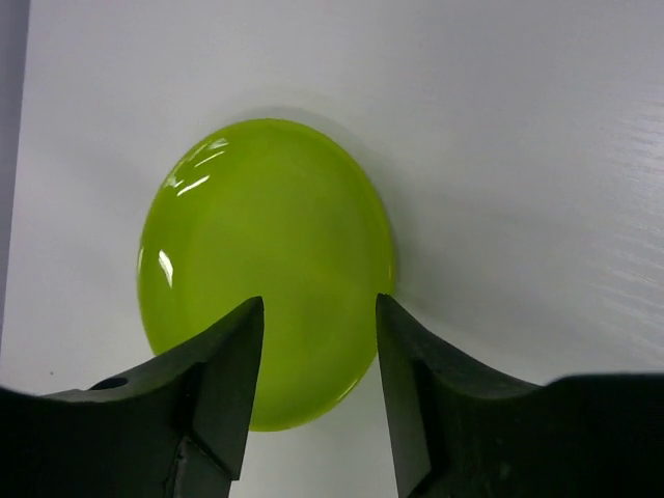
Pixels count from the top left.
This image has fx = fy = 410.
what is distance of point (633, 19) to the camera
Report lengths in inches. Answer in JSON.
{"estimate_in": 5.1}
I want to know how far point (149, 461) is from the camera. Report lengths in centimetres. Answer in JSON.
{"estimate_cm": 6.0}
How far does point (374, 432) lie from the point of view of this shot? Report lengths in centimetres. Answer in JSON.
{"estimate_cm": 18.7}
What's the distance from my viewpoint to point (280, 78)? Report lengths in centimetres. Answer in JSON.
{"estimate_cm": 20.4}
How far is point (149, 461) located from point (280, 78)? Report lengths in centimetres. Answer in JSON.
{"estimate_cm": 18.5}
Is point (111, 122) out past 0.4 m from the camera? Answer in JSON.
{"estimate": false}
